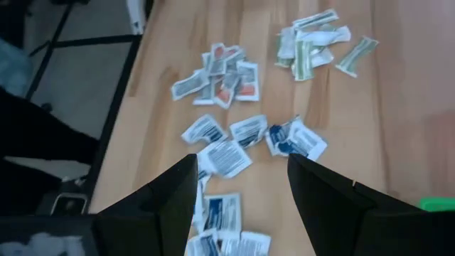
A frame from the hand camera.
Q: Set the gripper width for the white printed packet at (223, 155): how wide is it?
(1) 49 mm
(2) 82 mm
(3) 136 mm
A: 1
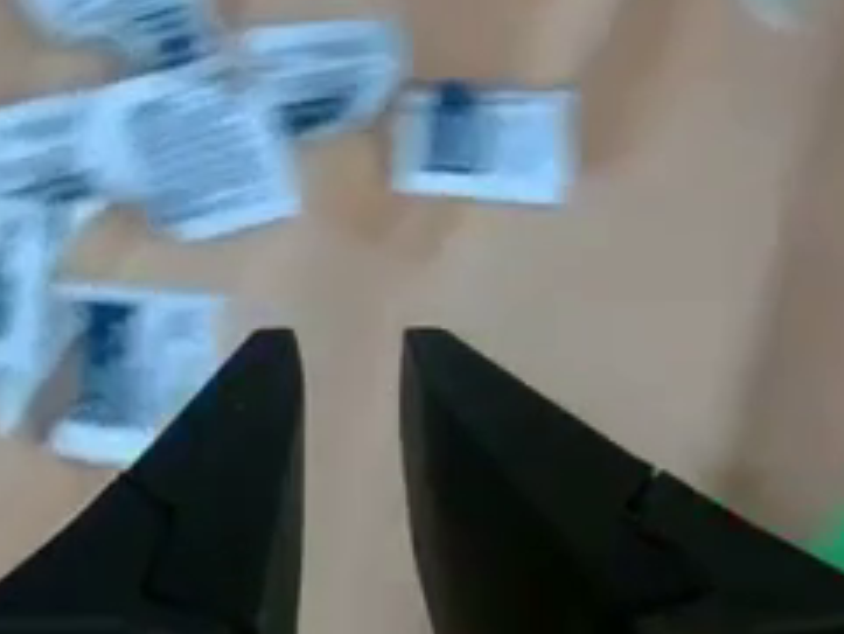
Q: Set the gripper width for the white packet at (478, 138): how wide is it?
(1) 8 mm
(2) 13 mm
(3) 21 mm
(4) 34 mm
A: 4
